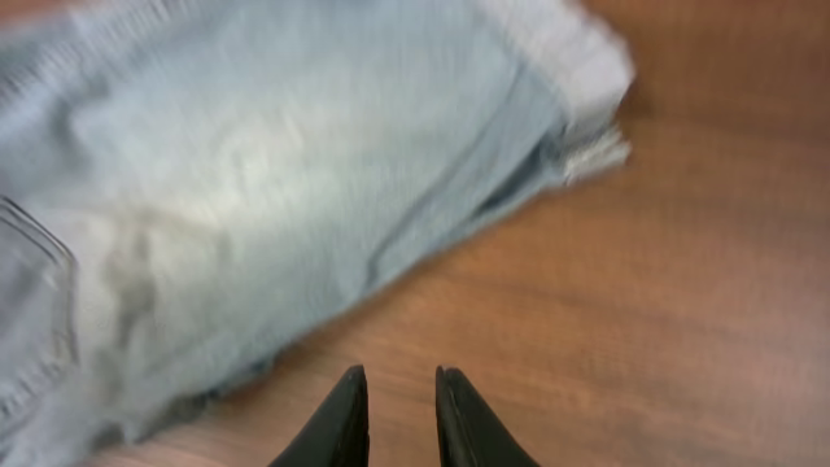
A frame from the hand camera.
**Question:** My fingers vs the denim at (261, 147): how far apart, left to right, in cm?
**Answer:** left 8.9 cm

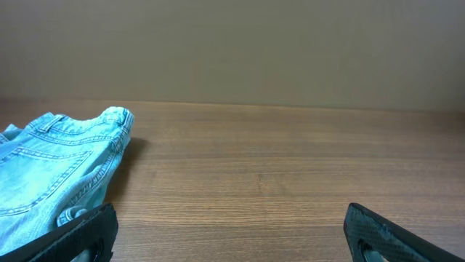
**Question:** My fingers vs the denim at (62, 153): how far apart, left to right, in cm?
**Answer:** left 26.8 cm

